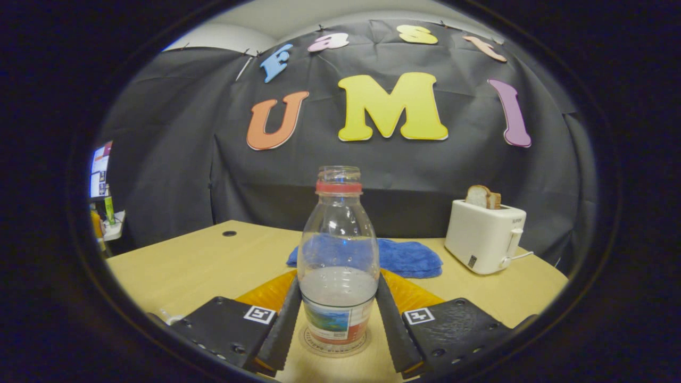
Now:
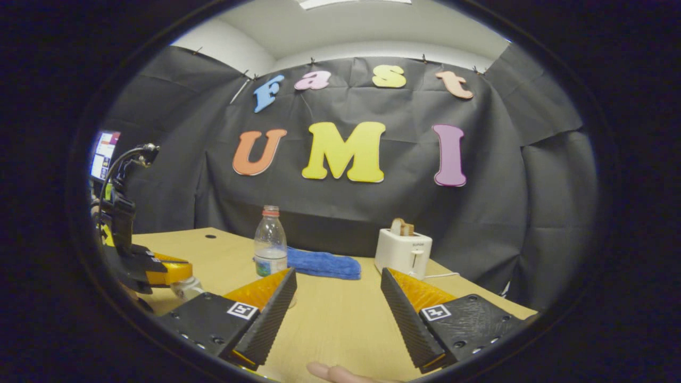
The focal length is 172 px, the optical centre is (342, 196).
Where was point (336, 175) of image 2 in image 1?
[386, 134]
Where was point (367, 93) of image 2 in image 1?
[400, 48]
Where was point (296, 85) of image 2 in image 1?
[309, 48]
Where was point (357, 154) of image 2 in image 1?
[409, 106]
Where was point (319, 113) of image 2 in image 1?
[346, 68]
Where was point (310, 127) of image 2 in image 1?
[340, 83]
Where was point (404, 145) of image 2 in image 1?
[461, 98]
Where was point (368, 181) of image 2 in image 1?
[429, 138]
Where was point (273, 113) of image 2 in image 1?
[287, 78]
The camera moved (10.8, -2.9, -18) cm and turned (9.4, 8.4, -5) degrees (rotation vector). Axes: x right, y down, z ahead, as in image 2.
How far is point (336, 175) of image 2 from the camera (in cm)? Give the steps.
In image 1: (386, 134)
Lens distortion: too large to triangulate
Depth ≈ 74.4 cm
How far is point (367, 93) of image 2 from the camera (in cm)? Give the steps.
In image 1: (400, 48)
Lens distortion: too large to triangulate
Depth ≈ 77.5 cm
